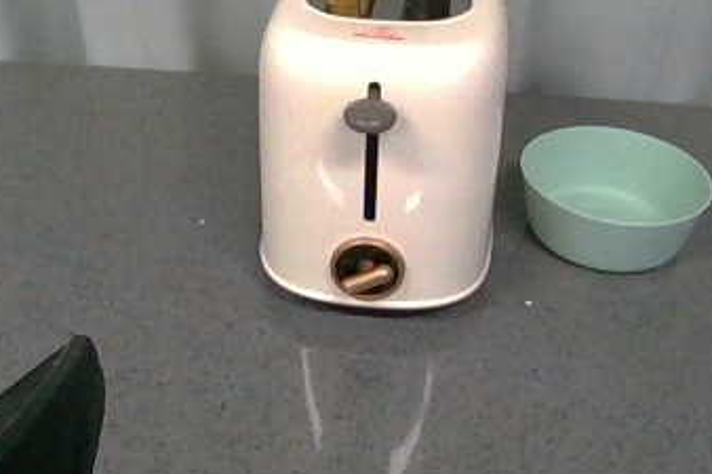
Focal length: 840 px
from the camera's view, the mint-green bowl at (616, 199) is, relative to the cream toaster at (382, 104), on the right.
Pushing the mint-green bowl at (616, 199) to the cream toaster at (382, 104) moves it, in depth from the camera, closer
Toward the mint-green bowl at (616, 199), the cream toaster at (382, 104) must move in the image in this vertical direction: down.
